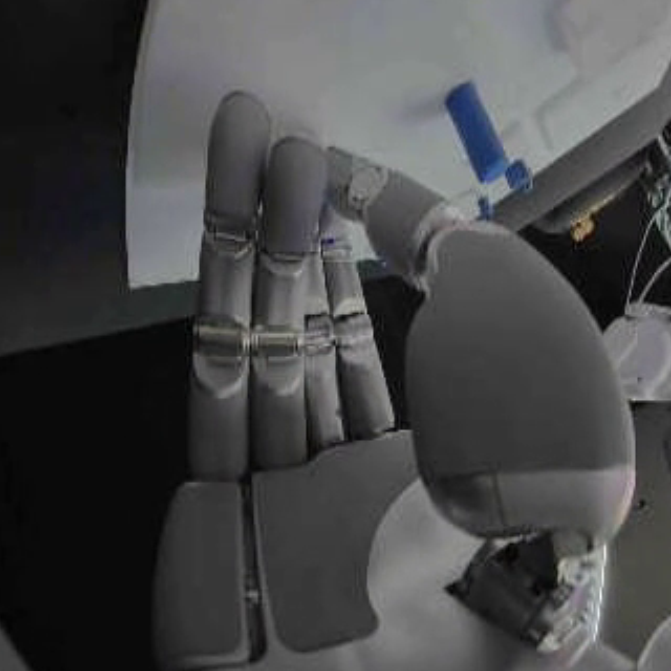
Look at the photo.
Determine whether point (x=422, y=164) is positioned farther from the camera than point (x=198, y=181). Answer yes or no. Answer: Yes
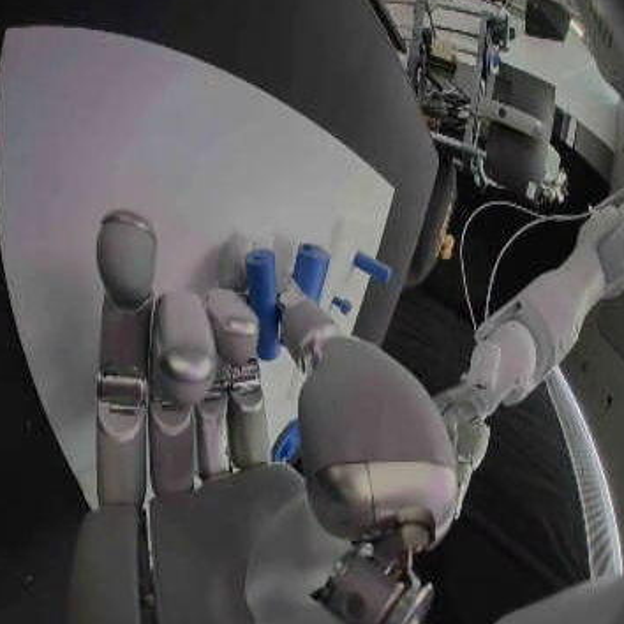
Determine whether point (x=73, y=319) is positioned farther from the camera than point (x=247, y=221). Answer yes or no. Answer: No
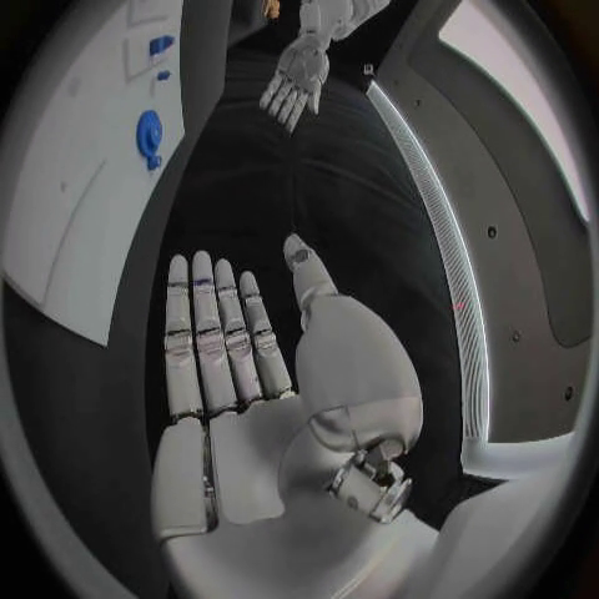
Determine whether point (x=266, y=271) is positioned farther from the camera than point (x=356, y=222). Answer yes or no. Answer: No
